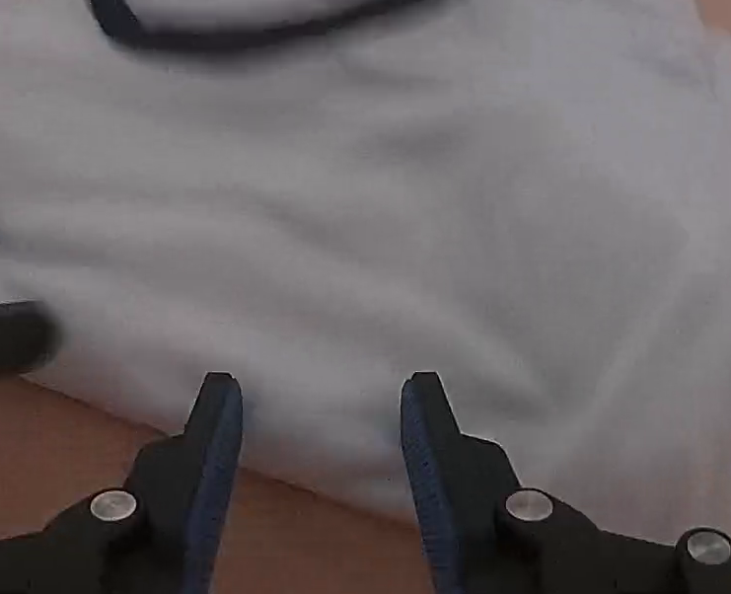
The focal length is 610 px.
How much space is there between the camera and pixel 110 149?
0.551 feet

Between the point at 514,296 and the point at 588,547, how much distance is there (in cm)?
7.5

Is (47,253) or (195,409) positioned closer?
(195,409)

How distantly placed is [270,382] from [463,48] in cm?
12.0

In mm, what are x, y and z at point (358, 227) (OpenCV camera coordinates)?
(-2, -17, 149)

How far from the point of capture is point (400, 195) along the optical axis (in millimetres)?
153

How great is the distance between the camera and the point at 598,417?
0.418 feet

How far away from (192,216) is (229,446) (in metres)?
0.073

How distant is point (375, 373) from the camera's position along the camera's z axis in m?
0.133

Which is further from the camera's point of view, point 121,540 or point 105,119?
point 105,119

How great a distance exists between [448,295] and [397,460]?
3.9 cm

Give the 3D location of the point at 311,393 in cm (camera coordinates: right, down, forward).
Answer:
(-1.2, 2.1, 13.2)

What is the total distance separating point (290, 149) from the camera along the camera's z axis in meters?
0.164

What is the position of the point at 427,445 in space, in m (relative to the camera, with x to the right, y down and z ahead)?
(0.010, 0.024, 0.097)

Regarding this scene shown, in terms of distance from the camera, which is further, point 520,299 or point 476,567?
point 520,299

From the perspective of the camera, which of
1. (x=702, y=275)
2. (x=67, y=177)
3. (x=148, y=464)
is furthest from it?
(x=67, y=177)

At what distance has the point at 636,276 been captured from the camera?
0.136 m

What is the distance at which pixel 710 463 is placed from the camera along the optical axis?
0.401 feet

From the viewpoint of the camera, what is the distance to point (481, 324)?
137 millimetres

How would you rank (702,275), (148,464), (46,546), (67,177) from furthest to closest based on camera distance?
(67,177) → (702,275) → (148,464) → (46,546)

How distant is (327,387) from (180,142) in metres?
0.087

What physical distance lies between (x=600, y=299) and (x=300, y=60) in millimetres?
117

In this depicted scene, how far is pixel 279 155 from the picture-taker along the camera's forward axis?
164 millimetres
